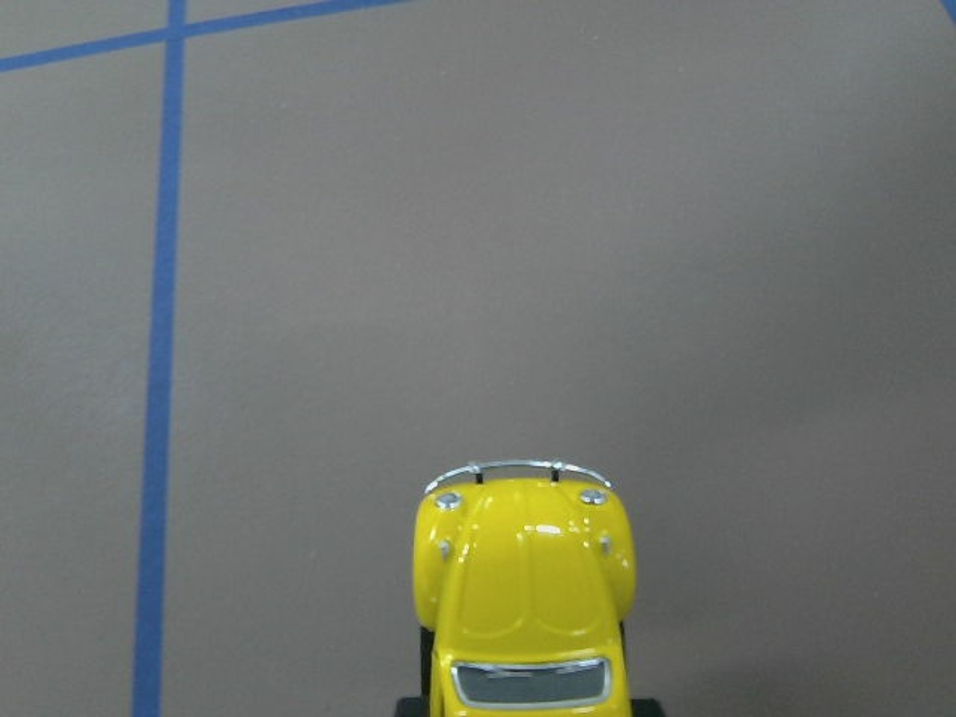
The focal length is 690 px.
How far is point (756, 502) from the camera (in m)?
0.254
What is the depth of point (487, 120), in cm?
33.0
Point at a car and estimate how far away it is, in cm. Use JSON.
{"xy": [523, 563], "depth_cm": 13.6}
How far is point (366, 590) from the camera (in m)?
0.248
